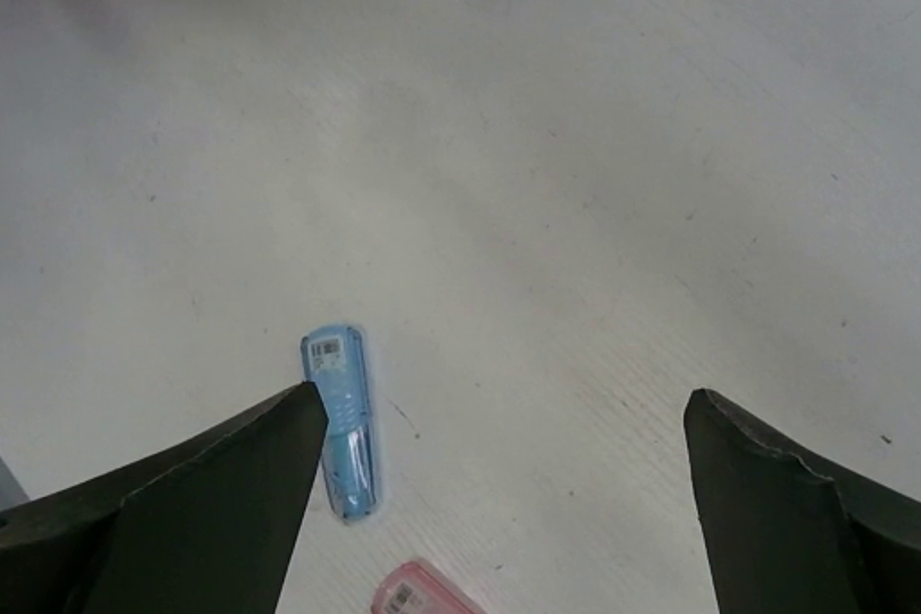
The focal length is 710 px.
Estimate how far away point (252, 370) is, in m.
0.33
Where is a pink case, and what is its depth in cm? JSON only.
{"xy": [418, 604], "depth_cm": 28.7}
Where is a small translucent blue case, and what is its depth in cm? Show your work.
Position in the image: (330, 352)
Opposite edges: (329, 327), (354, 518)
Apparent size = √((354 - 329)² + (518 - 327)²) = 193 px
Physical size ≈ 8.4 cm
Distance from the camera = focal length · physical size / apparent size = 710 · 8.4 / 193 = 30.9 cm
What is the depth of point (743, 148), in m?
0.33
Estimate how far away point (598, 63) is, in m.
0.34
